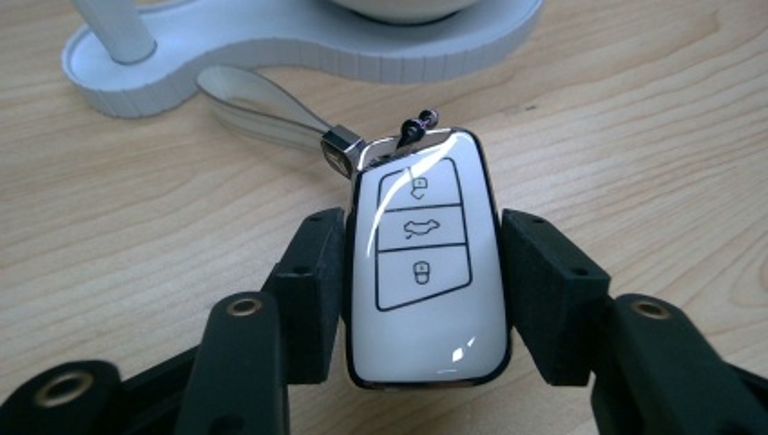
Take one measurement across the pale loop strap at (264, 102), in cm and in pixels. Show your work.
Actual size ≈ 2.5 cm
Opposite edges: (248, 135), (274, 83)
Apparent size = √((274 - 248)² + (135 - 83)²) = 58 px
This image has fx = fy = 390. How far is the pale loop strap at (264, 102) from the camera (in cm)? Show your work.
Distance from the camera = focal length × actual size / apparent size = 390 × 2.5 / 58 = 16.8 cm
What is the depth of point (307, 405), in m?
0.124
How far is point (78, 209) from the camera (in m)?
0.154
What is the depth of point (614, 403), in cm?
6.4
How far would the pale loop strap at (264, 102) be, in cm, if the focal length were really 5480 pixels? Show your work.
Distance from the camera = focal length × actual size / apparent size = 5480 × 2.5 / 58 = 236.2 cm
